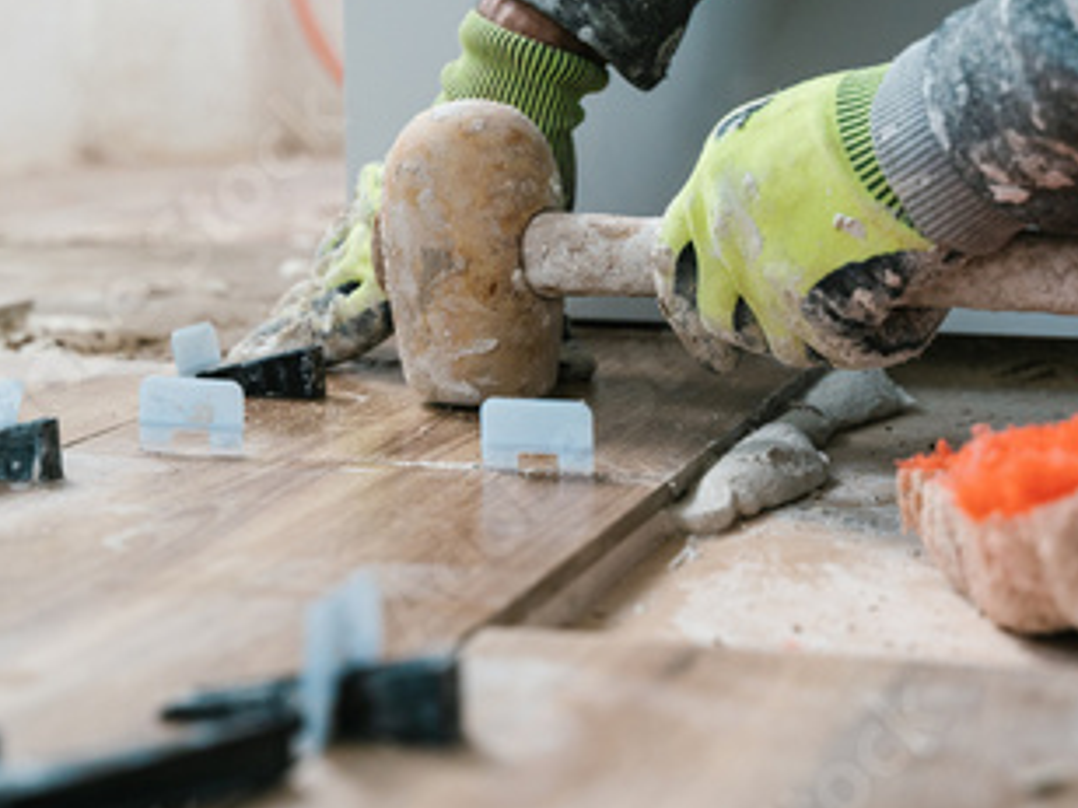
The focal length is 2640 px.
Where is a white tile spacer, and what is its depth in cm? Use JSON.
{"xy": [337, 648], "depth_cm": 69.7}
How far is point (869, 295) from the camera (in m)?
0.90
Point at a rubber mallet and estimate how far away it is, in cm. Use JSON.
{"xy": [537, 260], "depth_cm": 100.3}
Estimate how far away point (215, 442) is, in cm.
96.6
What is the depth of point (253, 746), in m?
0.67
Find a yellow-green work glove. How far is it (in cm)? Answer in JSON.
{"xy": [348, 239], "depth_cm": 111.8}
